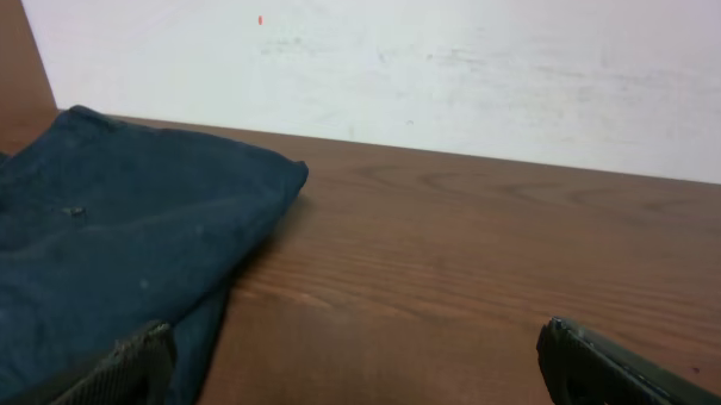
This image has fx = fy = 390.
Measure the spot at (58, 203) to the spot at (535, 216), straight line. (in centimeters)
About 48.3 cm

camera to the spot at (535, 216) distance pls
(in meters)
About 0.470 m

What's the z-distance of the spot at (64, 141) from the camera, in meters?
About 0.373 m

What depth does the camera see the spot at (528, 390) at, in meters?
About 0.270 m

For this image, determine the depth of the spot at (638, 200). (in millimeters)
About 528 mm

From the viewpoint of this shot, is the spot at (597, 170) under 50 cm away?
No

